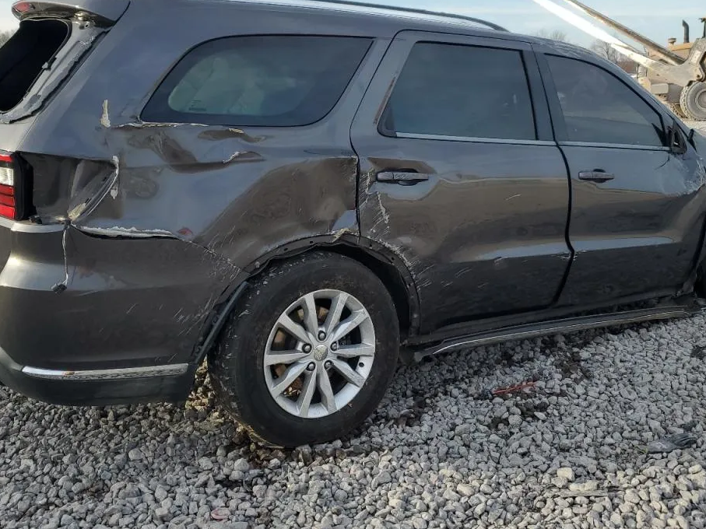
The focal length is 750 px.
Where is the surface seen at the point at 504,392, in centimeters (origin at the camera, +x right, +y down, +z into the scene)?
(72, 61, 359)

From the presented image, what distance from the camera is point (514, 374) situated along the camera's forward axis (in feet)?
12.4

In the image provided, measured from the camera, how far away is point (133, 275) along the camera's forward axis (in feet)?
8.67

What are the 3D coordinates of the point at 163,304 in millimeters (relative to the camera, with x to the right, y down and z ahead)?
(-668, 139, 2707)

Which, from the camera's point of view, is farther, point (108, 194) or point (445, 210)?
point (445, 210)

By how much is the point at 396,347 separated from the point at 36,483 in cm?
147

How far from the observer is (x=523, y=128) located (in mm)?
3557

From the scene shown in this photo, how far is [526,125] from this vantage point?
357 centimetres

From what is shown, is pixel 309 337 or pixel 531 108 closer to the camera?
pixel 309 337

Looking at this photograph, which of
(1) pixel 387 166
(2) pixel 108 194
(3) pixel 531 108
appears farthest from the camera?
(3) pixel 531 108

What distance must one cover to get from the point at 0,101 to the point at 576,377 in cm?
286

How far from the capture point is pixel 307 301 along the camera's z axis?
295cm

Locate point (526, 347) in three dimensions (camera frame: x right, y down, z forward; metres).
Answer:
(0.95, 0.45, 4.10)

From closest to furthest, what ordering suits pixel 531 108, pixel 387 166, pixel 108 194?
pixel 108 194 < pixel 387 166 < pixel 531 108

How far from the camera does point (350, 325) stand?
306 cm

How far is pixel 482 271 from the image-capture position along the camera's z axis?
11.2ft

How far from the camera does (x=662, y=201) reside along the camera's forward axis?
4.02 m

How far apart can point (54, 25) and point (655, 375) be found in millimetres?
3179

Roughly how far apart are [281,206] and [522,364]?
5.65ft

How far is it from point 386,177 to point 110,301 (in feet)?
3.79

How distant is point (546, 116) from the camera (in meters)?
3.64

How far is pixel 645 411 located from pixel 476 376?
814mm

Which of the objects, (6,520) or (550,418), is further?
(550,418)
